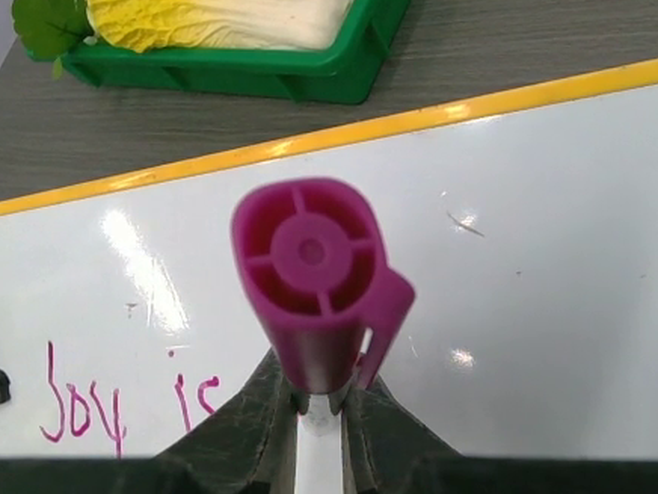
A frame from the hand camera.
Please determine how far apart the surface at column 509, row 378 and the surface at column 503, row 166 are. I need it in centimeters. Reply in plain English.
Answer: Close to 6.0 cm.
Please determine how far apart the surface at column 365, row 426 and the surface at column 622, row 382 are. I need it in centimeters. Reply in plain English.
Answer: Close to 9.8 cm.
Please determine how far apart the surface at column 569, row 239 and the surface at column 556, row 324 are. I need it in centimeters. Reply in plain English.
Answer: Close to 2.4 cm.
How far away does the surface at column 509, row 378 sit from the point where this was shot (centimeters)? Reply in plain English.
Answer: I'd estimate 16.9 cm.
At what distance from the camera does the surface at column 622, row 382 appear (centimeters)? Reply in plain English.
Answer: The camera is 15.5 cm from the surface at column 622, row 382.
